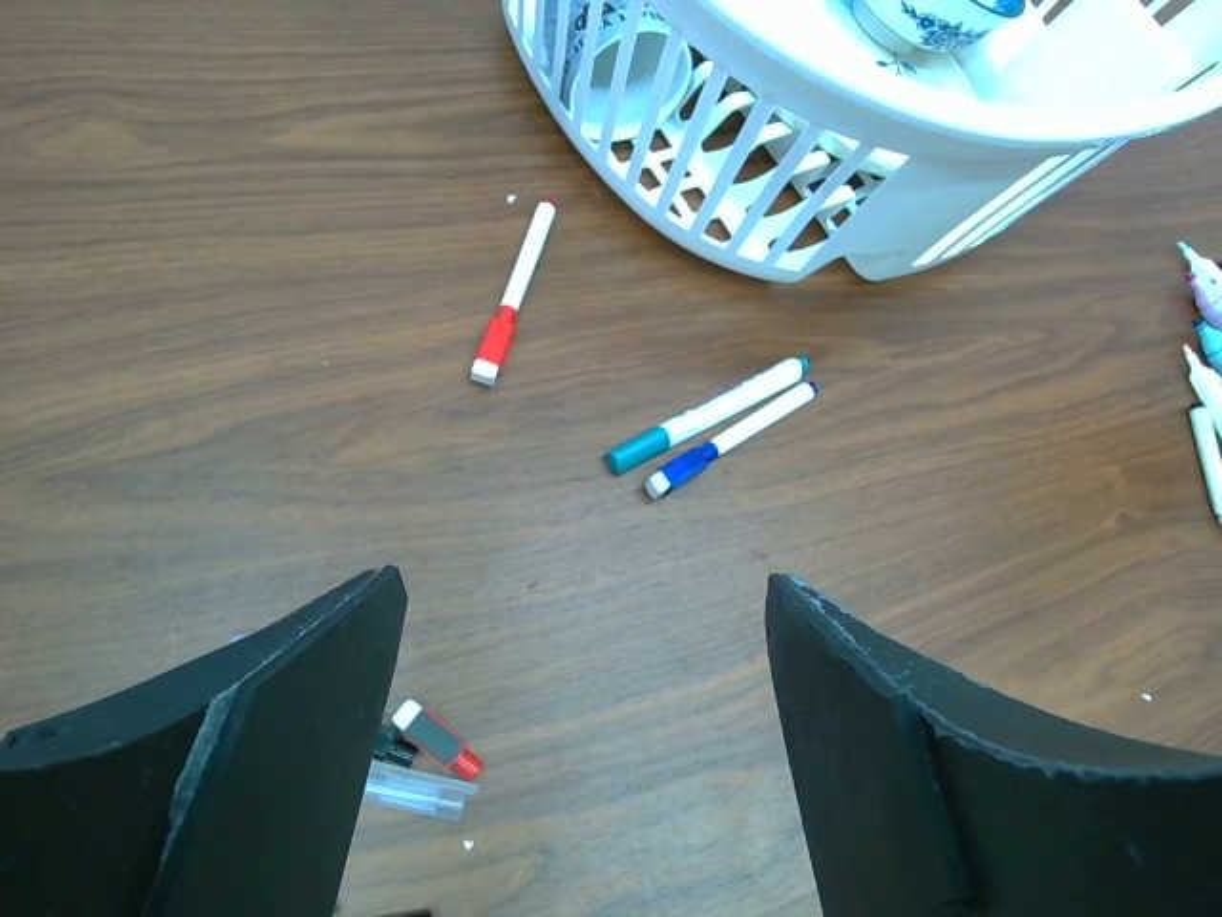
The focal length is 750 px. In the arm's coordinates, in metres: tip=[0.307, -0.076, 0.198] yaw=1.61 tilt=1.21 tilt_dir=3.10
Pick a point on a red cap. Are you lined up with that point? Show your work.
Red cap: at (495, 346)
Where the gripper would land if lowered straight down: (510, 673)
Gap right in the image ≈ -0.015 m
Gap up in the image ≈ 0.147 m
Image right, in the arm's axes = (cos(yaw), sin(yaw)) = (cos(1.61), sin(1.61)) = (-0.039, 0.999)
Image up, in the arm's axes = (-sin(yaw), cos(yaw)) = (-0.999, -0.039)
Move = gap right * image right + gap up * image up = -0.015 * (-0.039, 0.999) + 0.147 * (-0.999, -0.039) = (-0.146, -0.021) m
New position = tip + move = (0.307, -0.076) + (-0.146, -0.021) = (0.161, -0.097) m
Length of the move = sqrt((-0.146)^2 + (-0.021)^2) = 0.148 m
Lined up (within 0.02 m)? 0.148 >= 0.02, so no
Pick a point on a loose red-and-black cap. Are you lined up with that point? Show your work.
Loose red-and-black cap: at (438, 738)
Where the gripper would land if lowered straight down: (510, 673)
Gap right in the image ≈ -0.028 m
Gap up in the image ≈ -0.027 m
Image right, in the arm's axes = (cos(yaw), sin(yaw)) = (cos(1.61), sin(1.61)) = (-0.039, 0.999)
Image up, in the arm's axes = (-sin(yaw), cos(yaw)) = (-0.999, -0.039)
Move = gap right * image right + gap up * image up = -0.028 * (-0.039, 0.999) + (-0.027) * (-0.999, -0.039) = (0.028, -0.027) m
New position = tip + move = (0.307, -0.076) + (0.028, -0.027) = (0.335, -0.103) m
Length of the move = sqrt(0.028^2 + (-0.027)^2) = 0.039 m
Lined up (within 0.02 m)? 0.039 >= 0.02, so no
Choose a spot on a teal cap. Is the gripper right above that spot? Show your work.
Teal cap: at (631, 453)
Where the gripper would land if lowered straight down: (510, 673)
Gap right in the image ≈ 0.051 m
Gap up in the image ≈ 0.100 m
Image right, in the arm's axes = (cos(yaw), sin(yaw)) = (cos(1.61), sin(1.61)) = (-0.039, 0.999)
Image up, in the arm's axes = (-sin(yaw), cos(yaw)) = (-0.999, -0.039)
Move = gap right * image right + gap up * image up = 0.051 * (-0.039, 0.999) + 0.100 * (-0.999, -0.039) = (-0.102, 0.047) m
New position = tip + move = (0.307, -0.076) + (-0.102, 0.047) = (0.205, -0.029) m
Length of the move = sqrt((-0.102)^2 + 0.047^2) = 0.112 m
Lined up (within 0.02 m)? 0.112 >= 0.02, so no
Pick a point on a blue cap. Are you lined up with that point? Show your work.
Blue cap: at (680, 474)
Where the gripper would land if lowered straight down: (510, 673)
Gap right in the image ≈ 0.074 m
Gap up in the image ≈ 0.090 m
Image right, in the arm's axes = (cos(yaw), sin(yaw)) = (cos(1.61), sin(1.61)) = (-0.039, 0.999)
Image up, in the arm's axes = (-sin(yaw), cos(yaw)) = (-0.999, -0.039)
Move = gap right * image right + gap up * image up = 0.074 * (-0.039, 0.999) + 0.090 * (-0.999, -0.039) = (-0.093, 0.070) m
New position = tip + move = (0.307, -0.076) + (-0.093, 0.070) = (0.214, -0.006) m
Length of the move = sqrt((-0.093)^2 + 0.070^2) = 0.116 m
Lined up (within 0.02 m)? 0.116 >= 0.02, so no
